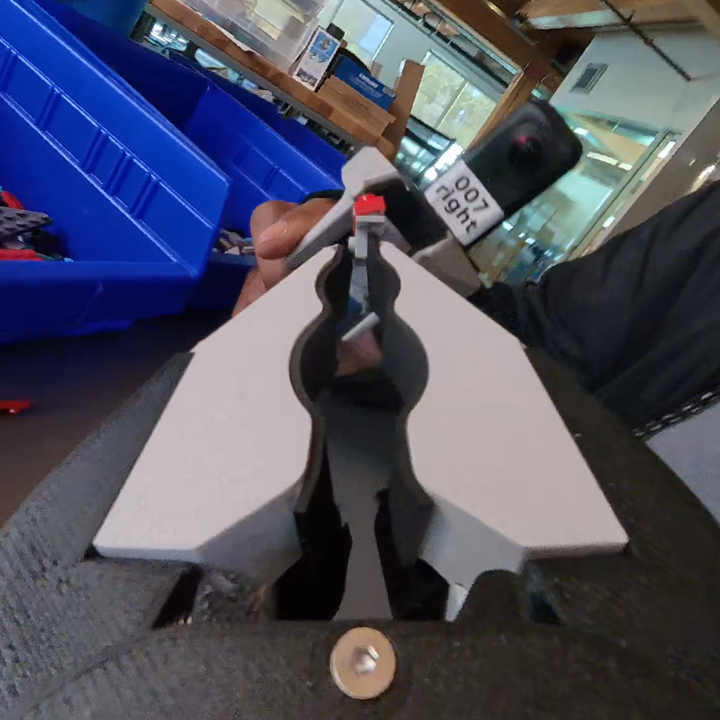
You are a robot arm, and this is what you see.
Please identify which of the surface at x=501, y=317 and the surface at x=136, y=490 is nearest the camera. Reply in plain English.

Closer: the surface at x=136, y=490

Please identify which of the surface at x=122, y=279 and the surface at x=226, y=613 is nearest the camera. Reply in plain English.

Closer: the surface at x=226, y=613

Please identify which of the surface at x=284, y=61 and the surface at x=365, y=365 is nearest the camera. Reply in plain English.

Closer: the surface at x=365, y=365

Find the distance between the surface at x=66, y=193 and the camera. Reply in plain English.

Around 304mm.

